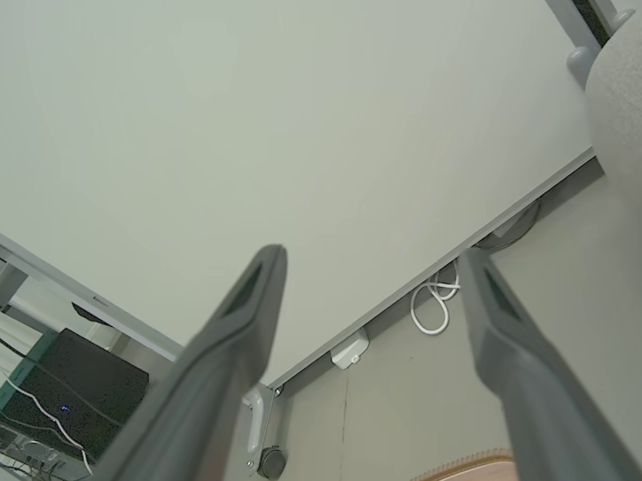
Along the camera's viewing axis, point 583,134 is 27 in out.
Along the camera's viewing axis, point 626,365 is 20 in out.
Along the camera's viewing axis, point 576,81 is 25 in out.
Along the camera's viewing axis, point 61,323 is 96 in out.
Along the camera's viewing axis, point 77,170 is 31 in out.
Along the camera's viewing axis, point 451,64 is 25 in out.
